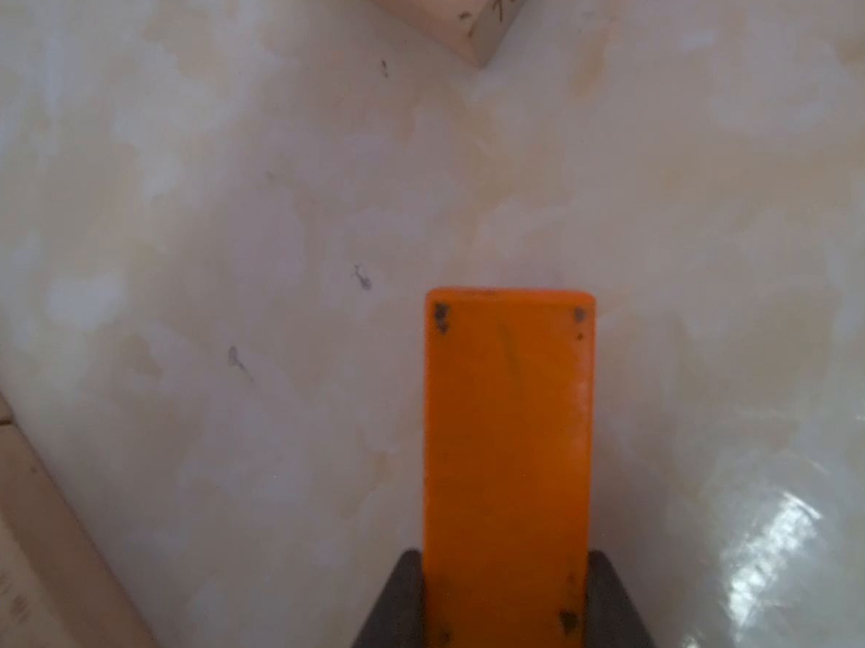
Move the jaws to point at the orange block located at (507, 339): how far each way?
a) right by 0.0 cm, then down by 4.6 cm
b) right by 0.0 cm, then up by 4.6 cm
b) right by 0.0 cm, then up by 4.6 cm
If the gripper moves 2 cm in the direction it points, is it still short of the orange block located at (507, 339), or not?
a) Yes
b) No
b) No
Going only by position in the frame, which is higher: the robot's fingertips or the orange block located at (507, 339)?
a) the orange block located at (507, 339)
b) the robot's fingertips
a) the orange block located at (507, 339)
